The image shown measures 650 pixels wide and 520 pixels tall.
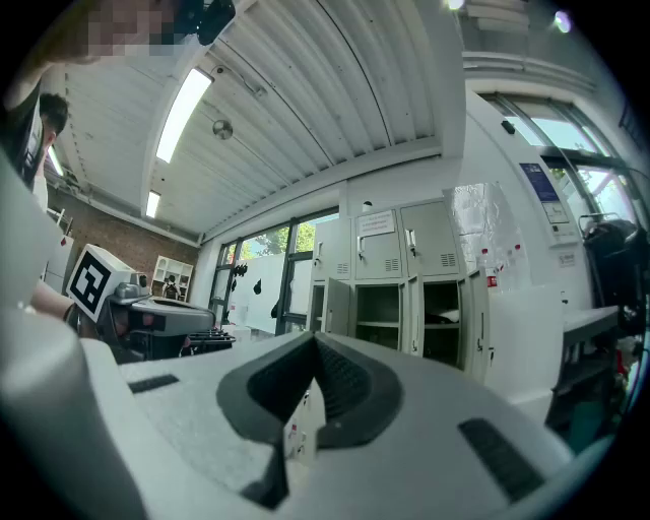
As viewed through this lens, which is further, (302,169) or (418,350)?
(302,169)

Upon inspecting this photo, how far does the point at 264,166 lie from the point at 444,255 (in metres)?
2.16

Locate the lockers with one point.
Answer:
(405, 294)

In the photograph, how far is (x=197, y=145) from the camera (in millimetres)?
1373

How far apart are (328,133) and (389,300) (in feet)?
5.68

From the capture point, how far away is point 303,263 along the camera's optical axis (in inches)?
84.21

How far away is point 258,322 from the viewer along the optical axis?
2.28 metres

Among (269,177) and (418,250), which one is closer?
(418,250)

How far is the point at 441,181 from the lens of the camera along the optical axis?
1.11 m

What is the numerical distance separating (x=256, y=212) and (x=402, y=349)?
108.07 inches

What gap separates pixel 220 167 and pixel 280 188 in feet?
3.08

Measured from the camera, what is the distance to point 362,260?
0.89m

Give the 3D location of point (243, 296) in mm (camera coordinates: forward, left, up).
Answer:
(1976, 1006, -502)

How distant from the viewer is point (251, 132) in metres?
1.33

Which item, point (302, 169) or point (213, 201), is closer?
point (302, 169)

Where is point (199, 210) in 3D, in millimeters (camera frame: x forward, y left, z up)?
(2796, 2543, 1072)

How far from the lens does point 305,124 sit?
126.3 cm

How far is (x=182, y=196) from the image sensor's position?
230.6 centimetres
